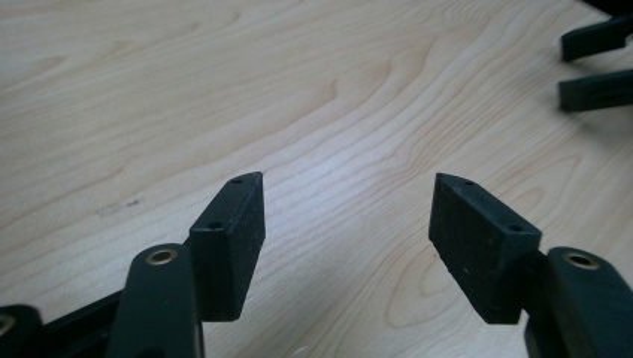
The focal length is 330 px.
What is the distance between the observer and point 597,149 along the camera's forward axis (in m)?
0.216

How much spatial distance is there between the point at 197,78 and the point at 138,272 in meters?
0.160

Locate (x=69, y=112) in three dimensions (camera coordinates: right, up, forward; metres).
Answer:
(-0.130, 0.035, 0.168)

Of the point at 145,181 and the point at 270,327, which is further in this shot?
the point at 145,181

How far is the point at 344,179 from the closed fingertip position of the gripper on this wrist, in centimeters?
5.7

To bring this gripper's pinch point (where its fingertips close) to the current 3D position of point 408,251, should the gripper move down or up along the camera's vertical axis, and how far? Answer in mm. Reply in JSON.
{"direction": "down", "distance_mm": 27}

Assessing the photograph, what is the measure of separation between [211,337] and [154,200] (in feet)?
0.218

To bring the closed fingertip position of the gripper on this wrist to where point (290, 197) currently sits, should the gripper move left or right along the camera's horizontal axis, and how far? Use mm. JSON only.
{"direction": "left", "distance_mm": 23}

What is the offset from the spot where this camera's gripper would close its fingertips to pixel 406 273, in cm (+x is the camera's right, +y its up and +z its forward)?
(3.1, -3.5, 3.3)

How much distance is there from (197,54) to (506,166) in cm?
20.5

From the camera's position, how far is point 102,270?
0.128 meters

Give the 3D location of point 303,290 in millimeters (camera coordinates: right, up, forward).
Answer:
(-5, -46, 136)

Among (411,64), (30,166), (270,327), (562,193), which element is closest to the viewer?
(270,327)

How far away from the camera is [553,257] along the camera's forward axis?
64 mm

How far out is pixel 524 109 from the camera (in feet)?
0.747

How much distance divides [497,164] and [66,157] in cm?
23.1

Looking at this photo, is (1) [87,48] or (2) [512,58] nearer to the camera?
(1) [87,48]

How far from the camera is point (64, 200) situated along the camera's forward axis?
0.466 ft

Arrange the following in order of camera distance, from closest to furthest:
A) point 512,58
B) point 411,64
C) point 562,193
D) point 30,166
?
point 30,166
point 562,193
point 411,64
point 512,58

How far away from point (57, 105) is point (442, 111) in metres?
0.224

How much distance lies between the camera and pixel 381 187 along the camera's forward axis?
0.171 m

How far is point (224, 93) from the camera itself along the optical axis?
19.2cm

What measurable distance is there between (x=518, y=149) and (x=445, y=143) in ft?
0.165

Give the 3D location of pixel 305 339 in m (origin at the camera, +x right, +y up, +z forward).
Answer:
(-0.004, -0.062, 0.125)

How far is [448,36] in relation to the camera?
0.267 metres

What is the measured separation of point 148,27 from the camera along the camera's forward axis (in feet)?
0.707
